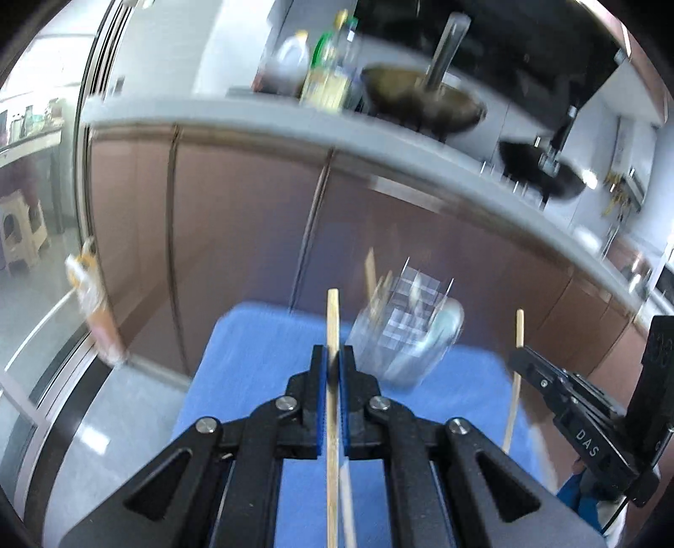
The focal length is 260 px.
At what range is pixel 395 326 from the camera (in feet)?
1.10

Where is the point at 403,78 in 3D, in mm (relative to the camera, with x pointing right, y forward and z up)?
(140, 384, 413)

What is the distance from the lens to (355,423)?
0.249 feet

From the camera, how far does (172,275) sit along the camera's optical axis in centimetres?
44.5

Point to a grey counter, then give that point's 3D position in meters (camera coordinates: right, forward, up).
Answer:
(295, 123), at (-0.051, 0.294, 0.213)

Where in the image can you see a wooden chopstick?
[332, 316]

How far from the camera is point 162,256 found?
1.389ft

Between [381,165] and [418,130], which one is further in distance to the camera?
[418,130]

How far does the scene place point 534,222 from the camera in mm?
333

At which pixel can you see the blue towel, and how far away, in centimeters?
(252, 358), 35.8 centimeters

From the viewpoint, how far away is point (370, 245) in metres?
0.39

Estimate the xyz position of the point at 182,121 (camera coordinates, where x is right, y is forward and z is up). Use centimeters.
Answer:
(-23.3, 28.9, 25.0)

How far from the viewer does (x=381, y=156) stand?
313mm

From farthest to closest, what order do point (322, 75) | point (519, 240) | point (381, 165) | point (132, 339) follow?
point (132, 339) → point (322, 75) → point (519, 240) → point (381, 165)

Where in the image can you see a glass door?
(37,253)

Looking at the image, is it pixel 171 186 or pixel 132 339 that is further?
pixel 132 339

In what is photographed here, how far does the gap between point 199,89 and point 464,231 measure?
0.47 meters

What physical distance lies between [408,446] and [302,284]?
389mm

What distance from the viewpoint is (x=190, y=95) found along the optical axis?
26.6 cm

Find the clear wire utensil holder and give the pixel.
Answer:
(407, 333)

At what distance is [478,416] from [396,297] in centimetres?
26.9

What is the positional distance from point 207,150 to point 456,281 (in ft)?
1.52
